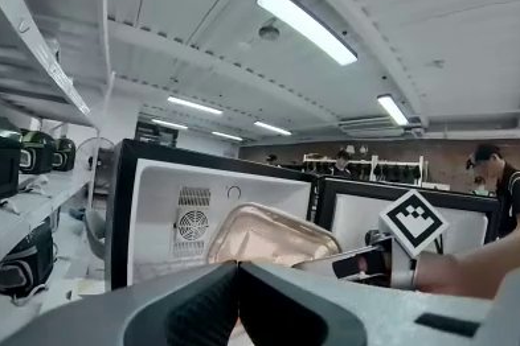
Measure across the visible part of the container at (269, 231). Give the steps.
Real span ≈ 15.5 cm
Edges: (216, 233), (333, 235)
Span in the image = √((333 − 216)² + (235 − 233)²) = 117 px
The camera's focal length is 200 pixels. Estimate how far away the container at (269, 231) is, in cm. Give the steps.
Distance from the camera = focal length × real span / span in the image = 200 × 15.5 / 117 = 26.5 cm
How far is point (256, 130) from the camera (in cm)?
467.0
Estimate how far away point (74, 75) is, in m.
1.44
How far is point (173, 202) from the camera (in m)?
0.48
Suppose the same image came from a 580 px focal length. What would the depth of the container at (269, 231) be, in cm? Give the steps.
Distance from the camera = focal length × real span / span in the image = 580 × 15.5 / 117 = 76.8 cm
